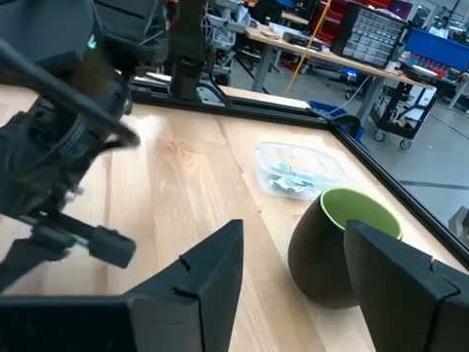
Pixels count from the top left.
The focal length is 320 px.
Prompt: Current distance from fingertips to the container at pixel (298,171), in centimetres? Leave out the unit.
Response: 44.9

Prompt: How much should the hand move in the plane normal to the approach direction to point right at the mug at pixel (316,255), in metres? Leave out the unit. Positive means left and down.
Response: [-0.040, 0.118]

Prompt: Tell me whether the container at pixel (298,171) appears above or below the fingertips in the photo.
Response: above

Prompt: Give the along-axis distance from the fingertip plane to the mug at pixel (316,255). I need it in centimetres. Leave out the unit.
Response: 15.8

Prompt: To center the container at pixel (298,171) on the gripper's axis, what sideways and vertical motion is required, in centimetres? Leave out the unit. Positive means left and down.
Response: [-5.3, 12.9]

